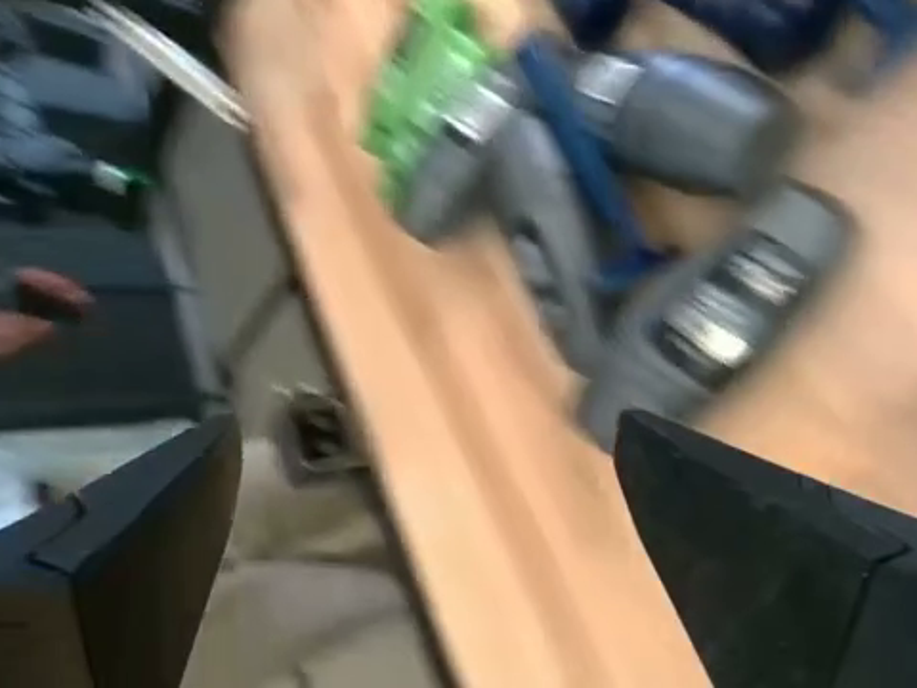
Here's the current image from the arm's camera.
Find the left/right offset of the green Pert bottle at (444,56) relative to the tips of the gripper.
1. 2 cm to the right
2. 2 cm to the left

1.

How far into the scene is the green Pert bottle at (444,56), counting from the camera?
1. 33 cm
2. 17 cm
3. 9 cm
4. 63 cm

1.

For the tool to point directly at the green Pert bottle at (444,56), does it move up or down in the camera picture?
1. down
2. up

2.

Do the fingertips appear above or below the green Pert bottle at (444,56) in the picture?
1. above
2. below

2.

